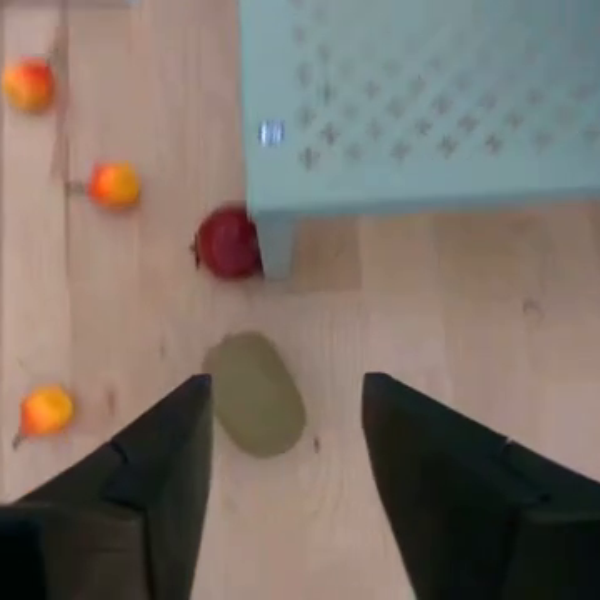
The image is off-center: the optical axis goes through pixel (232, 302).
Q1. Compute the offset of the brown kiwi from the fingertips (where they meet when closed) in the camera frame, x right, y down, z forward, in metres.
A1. (0.002, 0.032, 0.188)

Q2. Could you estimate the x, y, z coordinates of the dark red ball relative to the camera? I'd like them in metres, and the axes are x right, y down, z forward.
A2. (-0.002, -0.033, 0.310)

